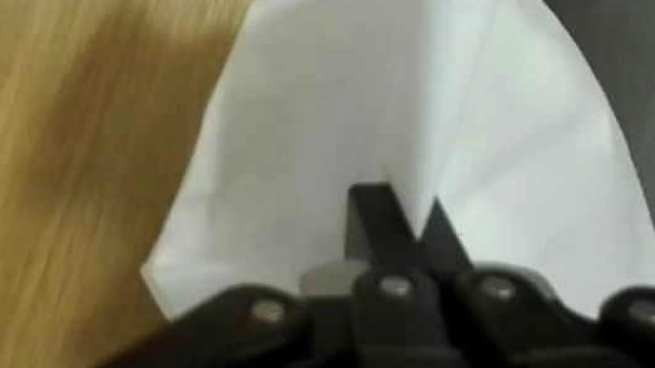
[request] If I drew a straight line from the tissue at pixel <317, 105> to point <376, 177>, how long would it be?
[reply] 22 mm
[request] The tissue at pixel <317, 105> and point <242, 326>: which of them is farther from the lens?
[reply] the tissue at pixel <317, 105>
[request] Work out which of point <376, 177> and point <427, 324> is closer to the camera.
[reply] point <427, 324>
